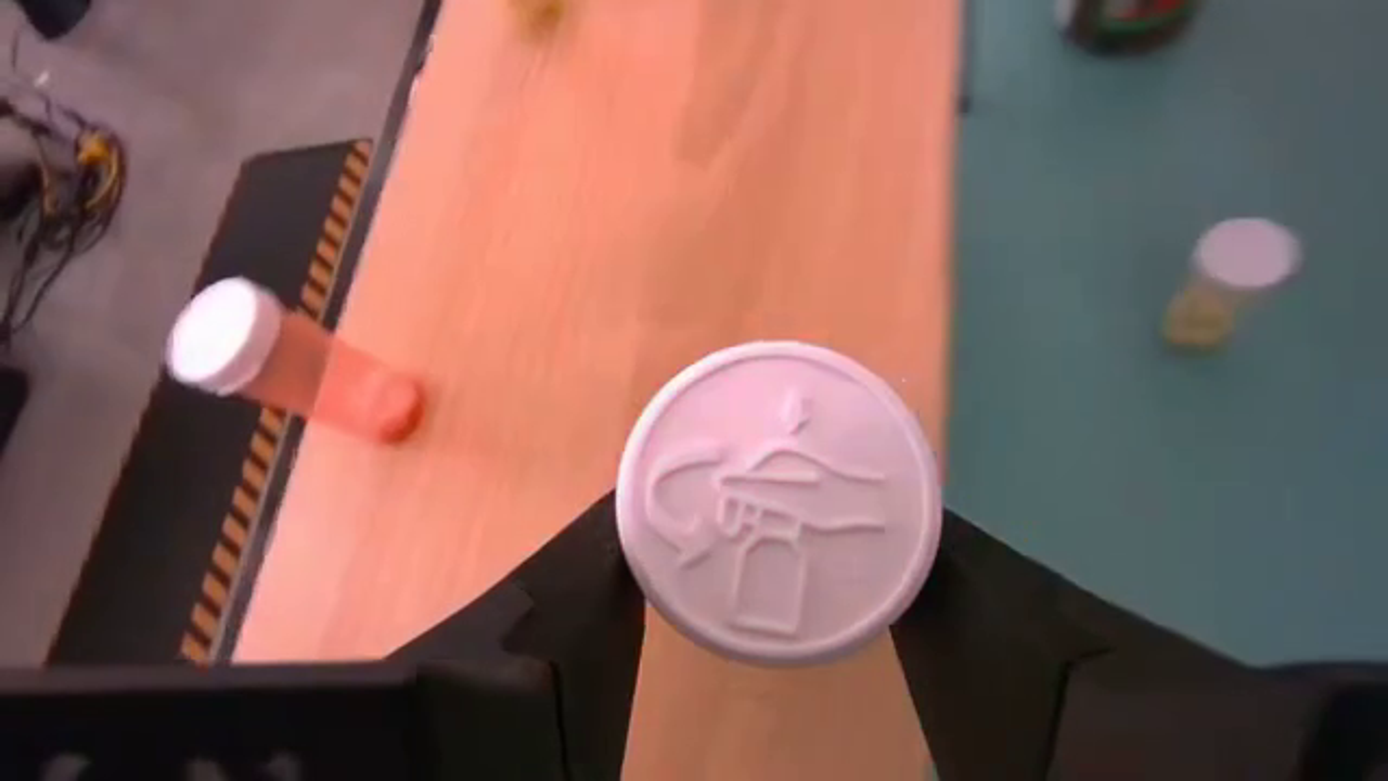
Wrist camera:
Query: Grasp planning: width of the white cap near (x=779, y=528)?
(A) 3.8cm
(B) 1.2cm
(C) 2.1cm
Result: (A)
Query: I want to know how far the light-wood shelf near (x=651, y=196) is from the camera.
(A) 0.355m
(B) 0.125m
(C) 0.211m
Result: (C)
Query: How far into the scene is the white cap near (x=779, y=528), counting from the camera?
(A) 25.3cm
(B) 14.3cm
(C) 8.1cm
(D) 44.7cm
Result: (C)
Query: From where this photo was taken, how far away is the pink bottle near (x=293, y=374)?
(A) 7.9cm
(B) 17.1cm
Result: (B)
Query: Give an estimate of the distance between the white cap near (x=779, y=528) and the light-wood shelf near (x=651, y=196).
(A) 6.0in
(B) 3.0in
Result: (A)
